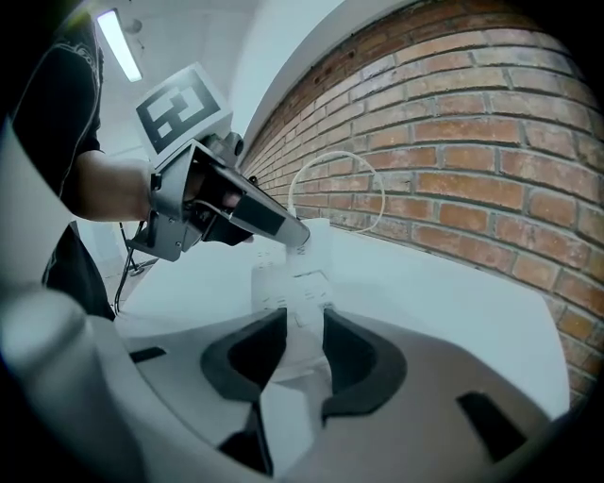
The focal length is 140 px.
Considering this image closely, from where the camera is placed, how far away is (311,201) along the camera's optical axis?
643mm

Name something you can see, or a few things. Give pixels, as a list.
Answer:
- looping cord [330,154]
- charger [300,322]
- strip [276,284]

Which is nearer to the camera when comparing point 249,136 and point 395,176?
point 395,176

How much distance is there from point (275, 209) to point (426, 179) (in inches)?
13.37

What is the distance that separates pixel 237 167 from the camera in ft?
7.05

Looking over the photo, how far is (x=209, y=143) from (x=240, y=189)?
46 mm

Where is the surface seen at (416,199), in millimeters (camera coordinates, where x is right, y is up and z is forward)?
(265, 100, 272)

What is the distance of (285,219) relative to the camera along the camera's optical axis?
12.6 centimetres

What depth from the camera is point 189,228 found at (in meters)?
0.11

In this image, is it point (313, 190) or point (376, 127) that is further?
point (313, 190)

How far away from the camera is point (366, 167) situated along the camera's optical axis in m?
0.37

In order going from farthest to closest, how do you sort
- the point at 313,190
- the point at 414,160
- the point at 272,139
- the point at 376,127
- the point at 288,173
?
the point at 272,139 > the point at 288,173 > the point at 313,190 > the point at 376,127 > the point at 414,160

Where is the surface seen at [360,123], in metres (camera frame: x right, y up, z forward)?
(0.173, 0.357, 0.332)

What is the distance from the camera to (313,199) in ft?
2.06

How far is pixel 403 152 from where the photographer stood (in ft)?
0.87

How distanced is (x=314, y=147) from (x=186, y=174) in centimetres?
59.9

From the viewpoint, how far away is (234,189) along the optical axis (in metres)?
0.10

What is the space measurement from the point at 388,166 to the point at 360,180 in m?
0.10
